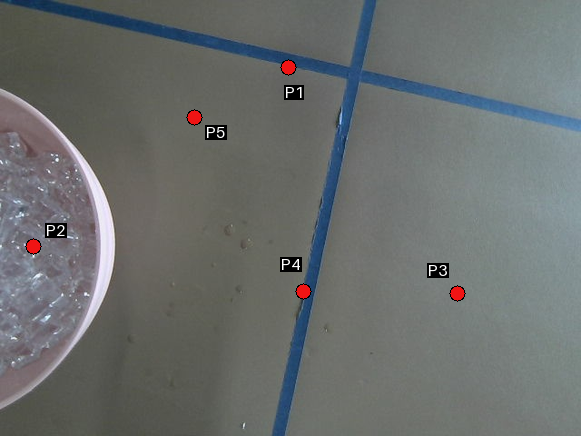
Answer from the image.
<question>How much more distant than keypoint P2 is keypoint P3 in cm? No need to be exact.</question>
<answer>6 centimeters</answer>
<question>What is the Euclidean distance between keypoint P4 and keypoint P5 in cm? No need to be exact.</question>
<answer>17 centimeters</answer>
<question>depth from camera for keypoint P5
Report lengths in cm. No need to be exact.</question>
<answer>34 centimeters</answer>
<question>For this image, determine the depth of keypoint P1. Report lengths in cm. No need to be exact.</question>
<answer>35 centimeters</answer>
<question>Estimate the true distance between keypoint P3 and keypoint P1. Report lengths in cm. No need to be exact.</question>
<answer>23 centimeters</answer>
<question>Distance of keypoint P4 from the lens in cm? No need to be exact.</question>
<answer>34 centimeters</answer>
